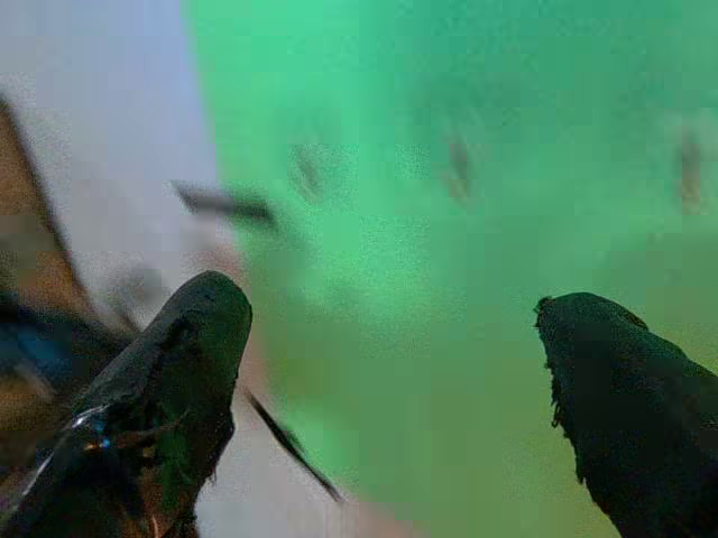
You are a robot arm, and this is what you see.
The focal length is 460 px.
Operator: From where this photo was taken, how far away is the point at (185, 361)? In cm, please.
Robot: Estimated at 7.3cm.
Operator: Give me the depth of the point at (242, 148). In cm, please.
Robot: The depth is 28.6cm.
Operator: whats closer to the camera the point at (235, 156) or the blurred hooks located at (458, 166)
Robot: Looks like the blurred hooks located at (458, 166).
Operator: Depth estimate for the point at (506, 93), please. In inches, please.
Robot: I'd say 6.9in.
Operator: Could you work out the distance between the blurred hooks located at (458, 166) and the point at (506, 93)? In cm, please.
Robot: approx 3.6cm
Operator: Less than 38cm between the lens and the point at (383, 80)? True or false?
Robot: true
